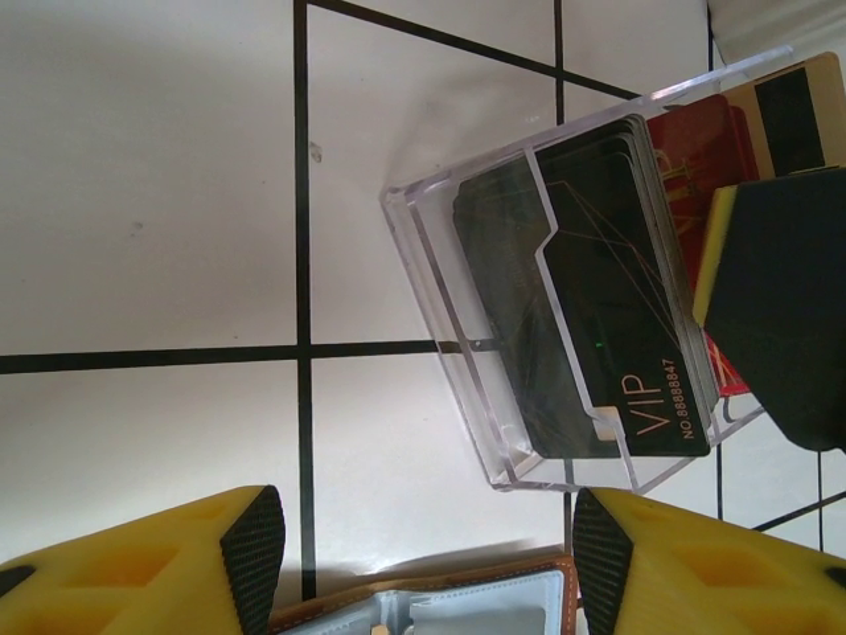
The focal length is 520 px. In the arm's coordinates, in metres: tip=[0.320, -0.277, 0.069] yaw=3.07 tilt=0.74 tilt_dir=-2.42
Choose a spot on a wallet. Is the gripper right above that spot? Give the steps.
Wallet: at (518, 598)
Going straight down, the gripper lands at: (309, 450)
Offset right in the image ≈ 0.068 m
Offset up in the image ≈ -0.054 m
Image right, in the arm's axes = (cos(yaw), sin(yaw)) = (cos(3.07), sin(3.07)) = (-0.997, 0.072)
Image up, in the arm's axes = (-sin(yaw), cos(yaw)) = (-0.072, -0.997)
Move = offset right * image right + offset up * image up = 0.068 * (-0.997, 0.072) + (-0.054) * (-0.072, -0.997) = (-0.064, 0.059) m
New position = tip + move = (0.320, -0.277) + (-0.064, 0.059) = (0.256, -0.218) m
Distance to move = sqrt((-0.064)^2 + 0.059^2) = 0.087 m
Lined up (within 0.02 m)? 0.087 >= 0.02, so no
